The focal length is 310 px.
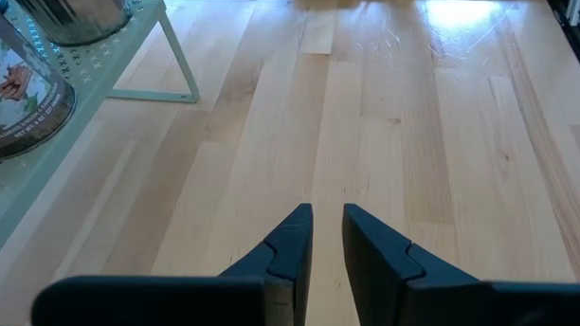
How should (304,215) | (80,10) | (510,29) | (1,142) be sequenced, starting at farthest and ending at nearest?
(510,29) → (80,10) → (1,142) → (304,215)

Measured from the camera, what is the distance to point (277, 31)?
48.3cm

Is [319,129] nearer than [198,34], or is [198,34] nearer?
[319,129]

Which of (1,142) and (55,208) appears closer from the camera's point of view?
(1,142)

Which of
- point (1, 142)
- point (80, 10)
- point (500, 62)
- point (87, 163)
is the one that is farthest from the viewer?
point (500, 62)

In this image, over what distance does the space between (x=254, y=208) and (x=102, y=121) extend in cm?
24.7

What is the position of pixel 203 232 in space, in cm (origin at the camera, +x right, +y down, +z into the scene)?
(-8.6, 6.9, 30.7)

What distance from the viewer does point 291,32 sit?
1.569 feet

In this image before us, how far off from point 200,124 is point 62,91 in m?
0.180

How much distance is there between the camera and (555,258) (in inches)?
10.43

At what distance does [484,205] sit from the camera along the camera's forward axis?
29.8 centimetres

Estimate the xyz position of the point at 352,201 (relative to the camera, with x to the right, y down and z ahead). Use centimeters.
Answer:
(6.4, 3.9, 31.3)

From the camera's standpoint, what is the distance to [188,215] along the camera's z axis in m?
0.319

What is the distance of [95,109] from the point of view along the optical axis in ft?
0.772

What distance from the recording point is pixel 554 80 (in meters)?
0.382

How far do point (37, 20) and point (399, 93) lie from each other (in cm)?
37.2

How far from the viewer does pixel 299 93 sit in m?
0.404

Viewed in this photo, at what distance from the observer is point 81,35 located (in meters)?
0.260

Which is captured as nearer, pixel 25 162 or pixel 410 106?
pixel 25 162

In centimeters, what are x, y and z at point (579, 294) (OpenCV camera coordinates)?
(3.2, 1.5, 3.3)

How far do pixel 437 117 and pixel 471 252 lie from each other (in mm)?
164

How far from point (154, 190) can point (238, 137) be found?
0.359 ft

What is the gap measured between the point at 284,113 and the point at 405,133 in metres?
0.147
